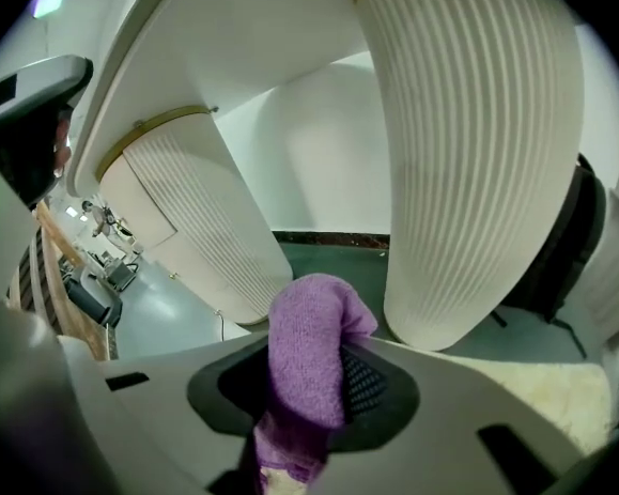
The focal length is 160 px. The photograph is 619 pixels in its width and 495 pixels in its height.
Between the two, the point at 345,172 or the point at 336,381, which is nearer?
the point at 336,381

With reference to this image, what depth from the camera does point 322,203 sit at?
0.691 metres

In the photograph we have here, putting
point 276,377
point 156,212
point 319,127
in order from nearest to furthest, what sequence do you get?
point 276,377
point 156,212
point 319,127

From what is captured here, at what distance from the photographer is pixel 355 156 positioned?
51.0 centimetres

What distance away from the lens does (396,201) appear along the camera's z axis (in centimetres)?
23.6

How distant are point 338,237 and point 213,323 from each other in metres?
0.775

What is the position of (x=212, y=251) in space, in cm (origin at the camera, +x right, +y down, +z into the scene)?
(-26.3, 1.0, 39.8)

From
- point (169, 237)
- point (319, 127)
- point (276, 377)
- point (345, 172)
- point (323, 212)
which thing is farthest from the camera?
point (323, 212)

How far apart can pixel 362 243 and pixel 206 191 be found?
2.103 ft

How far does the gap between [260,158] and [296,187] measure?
207 millimetres

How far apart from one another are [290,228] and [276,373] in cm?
82.2

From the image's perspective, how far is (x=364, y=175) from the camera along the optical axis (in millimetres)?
544

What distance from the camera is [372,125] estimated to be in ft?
1.383

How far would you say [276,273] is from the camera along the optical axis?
0.620m

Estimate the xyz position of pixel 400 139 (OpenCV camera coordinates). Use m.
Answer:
(0.115, -0.137, 0.170)

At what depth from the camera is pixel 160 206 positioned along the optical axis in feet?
0.911

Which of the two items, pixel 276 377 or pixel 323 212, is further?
pixel 323 212

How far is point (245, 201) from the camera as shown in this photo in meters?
0.479

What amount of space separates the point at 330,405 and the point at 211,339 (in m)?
0.838

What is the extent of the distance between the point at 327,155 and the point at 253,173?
14.54 inches

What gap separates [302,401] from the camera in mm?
62

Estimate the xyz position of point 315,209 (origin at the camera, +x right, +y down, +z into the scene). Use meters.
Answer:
(0.029, -0.174, 0.722)

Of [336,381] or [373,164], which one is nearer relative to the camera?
[336,381]
